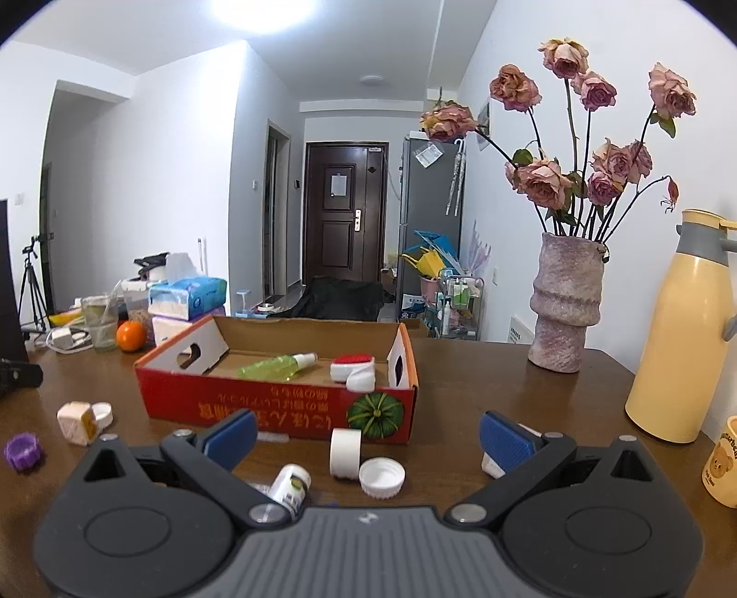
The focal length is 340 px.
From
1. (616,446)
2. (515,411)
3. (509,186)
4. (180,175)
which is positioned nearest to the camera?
(616,446)

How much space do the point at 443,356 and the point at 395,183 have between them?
4.387 m

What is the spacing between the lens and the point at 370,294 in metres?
1.825

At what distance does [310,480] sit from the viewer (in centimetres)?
30.0

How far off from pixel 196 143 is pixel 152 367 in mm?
2951

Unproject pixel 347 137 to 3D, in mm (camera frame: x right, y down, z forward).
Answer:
(-318, -2740, 4279)

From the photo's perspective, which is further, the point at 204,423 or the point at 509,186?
the point at 509,186

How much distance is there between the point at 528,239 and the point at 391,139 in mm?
3668

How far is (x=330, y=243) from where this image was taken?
15.794 feet

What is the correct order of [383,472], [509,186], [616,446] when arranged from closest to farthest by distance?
[616,446], [383,472], [509,186]

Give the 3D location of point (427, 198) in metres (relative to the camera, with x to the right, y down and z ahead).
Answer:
(0.518, -1.220, 2.927)

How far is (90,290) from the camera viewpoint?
9.639 feet

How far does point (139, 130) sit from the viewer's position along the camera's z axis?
2369mm

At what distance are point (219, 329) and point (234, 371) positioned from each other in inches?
3.90

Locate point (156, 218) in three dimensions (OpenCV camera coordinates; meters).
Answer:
(-2.007, -1.067, 2.645)

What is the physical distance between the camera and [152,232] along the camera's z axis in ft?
8.818

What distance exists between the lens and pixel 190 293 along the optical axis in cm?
53.6

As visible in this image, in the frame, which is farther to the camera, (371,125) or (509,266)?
(371,125)

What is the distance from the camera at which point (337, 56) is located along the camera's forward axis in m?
2.638

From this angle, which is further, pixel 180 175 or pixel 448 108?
pixel 180 175

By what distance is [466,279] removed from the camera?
6.711 ft

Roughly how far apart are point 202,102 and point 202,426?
3179 mm

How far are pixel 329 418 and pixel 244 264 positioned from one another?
3.079 m
